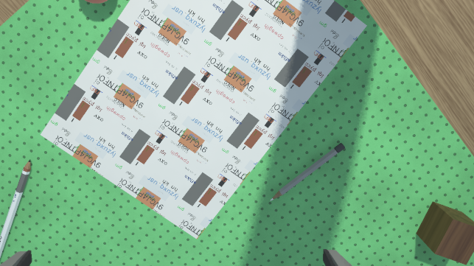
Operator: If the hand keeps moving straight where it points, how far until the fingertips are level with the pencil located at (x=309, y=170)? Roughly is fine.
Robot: 279 mm
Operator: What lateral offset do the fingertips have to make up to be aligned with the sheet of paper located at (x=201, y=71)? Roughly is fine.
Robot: right: 5 mm
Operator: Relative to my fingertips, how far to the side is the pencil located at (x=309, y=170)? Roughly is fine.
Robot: right: 121 mm
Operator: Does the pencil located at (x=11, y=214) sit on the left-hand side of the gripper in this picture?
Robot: yes
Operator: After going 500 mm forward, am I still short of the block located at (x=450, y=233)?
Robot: no
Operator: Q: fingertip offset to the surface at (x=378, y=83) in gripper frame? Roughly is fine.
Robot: right: 190 mm, then up: 9 mm, then forward: 284 mm
